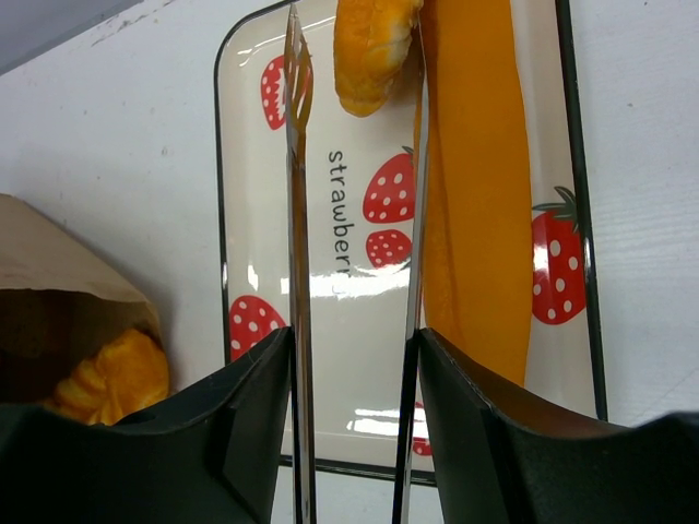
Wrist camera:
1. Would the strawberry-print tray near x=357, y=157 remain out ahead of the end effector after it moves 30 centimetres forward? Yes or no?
No.
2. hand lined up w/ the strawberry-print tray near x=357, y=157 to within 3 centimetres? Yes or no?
No.
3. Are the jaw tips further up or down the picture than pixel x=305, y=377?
Up.
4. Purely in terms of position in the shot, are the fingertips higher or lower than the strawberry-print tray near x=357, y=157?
Lower.
